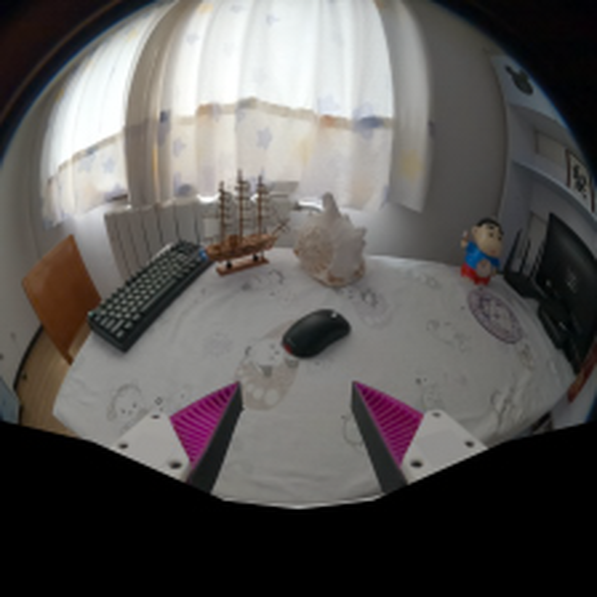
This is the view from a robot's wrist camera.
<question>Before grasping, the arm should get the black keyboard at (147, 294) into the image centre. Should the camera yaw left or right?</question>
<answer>left</answer>
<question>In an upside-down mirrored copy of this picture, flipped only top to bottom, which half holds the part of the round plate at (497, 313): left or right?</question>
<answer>right</answer>
